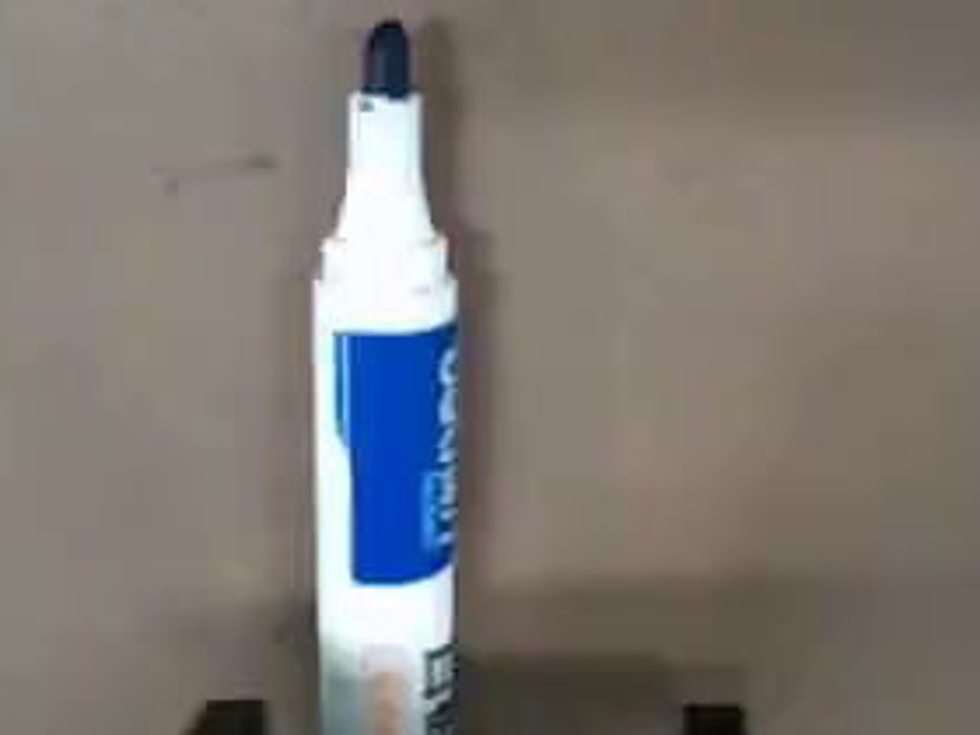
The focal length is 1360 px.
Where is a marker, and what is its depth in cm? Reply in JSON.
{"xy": [393, 593], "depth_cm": 14.3}
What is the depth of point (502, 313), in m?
0.15
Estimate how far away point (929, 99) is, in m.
0.14
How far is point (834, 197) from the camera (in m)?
0.14
